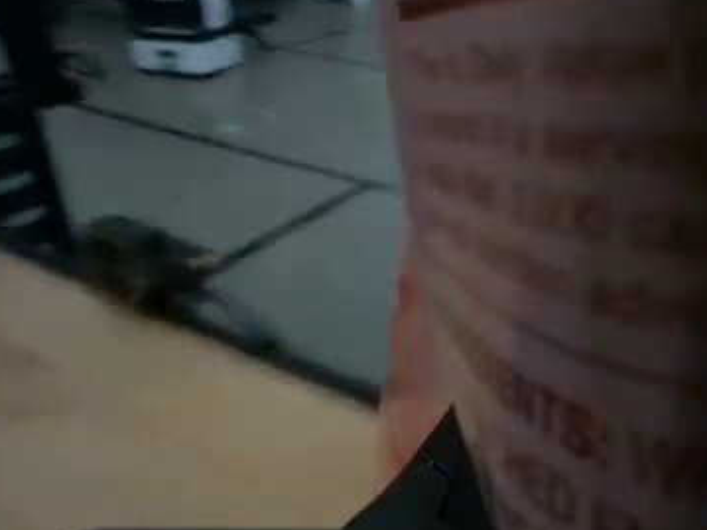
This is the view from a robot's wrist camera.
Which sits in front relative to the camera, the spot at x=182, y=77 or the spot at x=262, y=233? The spot at x=262, y=233 is closer.
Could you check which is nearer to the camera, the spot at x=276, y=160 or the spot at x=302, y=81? That's the spot at x=276, y=160.
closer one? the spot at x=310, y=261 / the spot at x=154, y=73 The spot at x=310, y=261, by the look of it.
